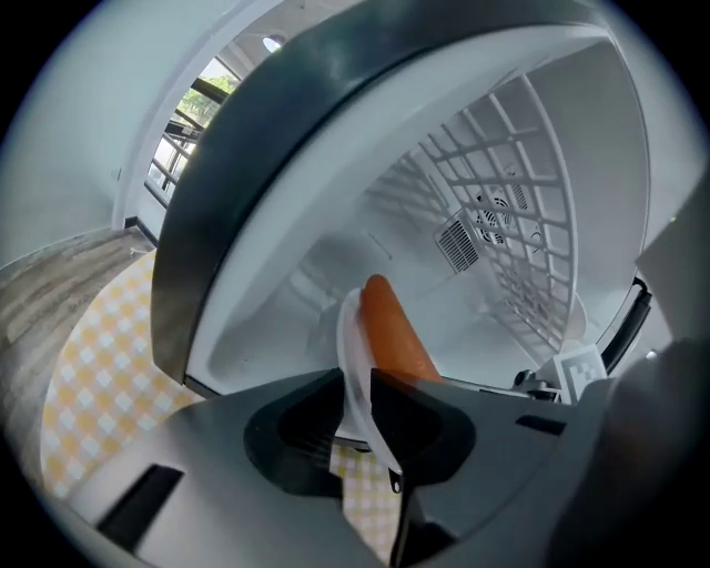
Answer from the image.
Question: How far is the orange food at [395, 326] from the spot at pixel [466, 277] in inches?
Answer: Around 9.2 in

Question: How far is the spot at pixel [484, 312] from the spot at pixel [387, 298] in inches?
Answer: Around 12.2 in

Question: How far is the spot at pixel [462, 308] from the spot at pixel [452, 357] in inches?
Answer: Around 4.3 in

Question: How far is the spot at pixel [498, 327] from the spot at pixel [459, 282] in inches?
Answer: Around 5.3 in

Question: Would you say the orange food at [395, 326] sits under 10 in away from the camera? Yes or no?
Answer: Yes

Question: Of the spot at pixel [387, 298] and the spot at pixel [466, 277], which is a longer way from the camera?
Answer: The spot at pixel [466, 277]

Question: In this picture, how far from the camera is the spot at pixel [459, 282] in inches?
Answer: Around 11.1 in

